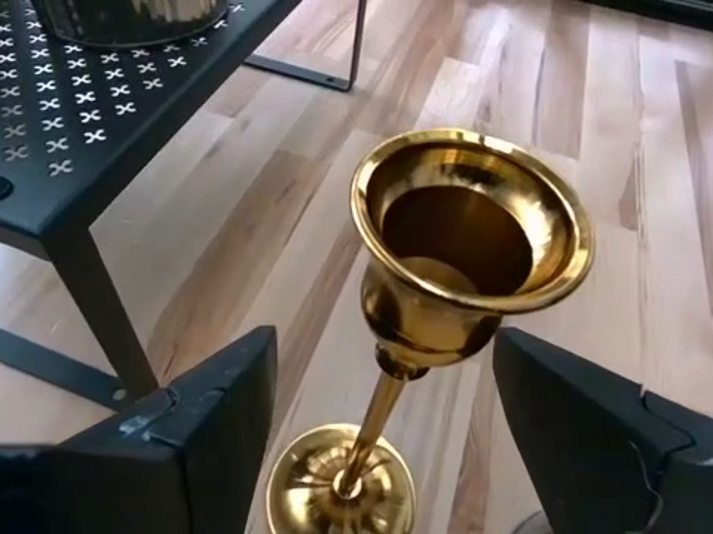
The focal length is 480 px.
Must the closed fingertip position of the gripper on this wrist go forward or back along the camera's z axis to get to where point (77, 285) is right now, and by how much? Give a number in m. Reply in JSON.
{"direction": "forward", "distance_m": 0.039}

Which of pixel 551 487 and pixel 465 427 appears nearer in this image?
pixel 551 487

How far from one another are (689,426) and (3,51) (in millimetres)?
232

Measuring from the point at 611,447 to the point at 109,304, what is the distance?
0.525ft

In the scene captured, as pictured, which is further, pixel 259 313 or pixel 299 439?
pixel 259 313

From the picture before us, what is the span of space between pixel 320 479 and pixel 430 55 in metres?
0.421

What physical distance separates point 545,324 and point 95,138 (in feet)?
0.857

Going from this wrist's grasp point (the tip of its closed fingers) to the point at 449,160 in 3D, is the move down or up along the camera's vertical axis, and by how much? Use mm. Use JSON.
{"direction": "up", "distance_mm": 41}

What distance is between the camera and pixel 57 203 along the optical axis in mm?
133

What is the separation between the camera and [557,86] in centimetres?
48.1

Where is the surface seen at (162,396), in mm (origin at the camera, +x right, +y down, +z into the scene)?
(-28, 19, 69)

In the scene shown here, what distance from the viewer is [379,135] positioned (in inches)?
15.63

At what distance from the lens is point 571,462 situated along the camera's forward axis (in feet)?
0.248

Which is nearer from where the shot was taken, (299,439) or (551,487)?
(551,487)

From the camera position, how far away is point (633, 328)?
307 millimetres

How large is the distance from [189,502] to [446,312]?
0.046 metres

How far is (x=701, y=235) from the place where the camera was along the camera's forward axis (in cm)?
37.1

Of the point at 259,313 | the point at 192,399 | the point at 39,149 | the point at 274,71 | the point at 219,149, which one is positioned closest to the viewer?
the point at 192,399

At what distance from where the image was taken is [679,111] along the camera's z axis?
1.572 ft

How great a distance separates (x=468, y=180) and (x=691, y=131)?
0.482 metres

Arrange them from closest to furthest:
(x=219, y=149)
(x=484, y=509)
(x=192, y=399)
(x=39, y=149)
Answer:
1. (x=192, y=399)
2. (x=39, y=149)
3. (x=484, y=509)
4. (x=219, y=149)

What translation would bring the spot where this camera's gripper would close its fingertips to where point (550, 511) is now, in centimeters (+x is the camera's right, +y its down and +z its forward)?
(2.7, 2.2, -2.7)

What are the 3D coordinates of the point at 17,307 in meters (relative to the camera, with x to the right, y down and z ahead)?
(-0.189, 0.023, 0.259)

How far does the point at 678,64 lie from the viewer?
0.542 metres

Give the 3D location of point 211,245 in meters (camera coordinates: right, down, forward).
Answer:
(-0.093, -0.014, 0.306)

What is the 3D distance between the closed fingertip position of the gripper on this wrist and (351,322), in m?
0.174

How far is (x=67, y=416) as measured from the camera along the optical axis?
0.745 ft
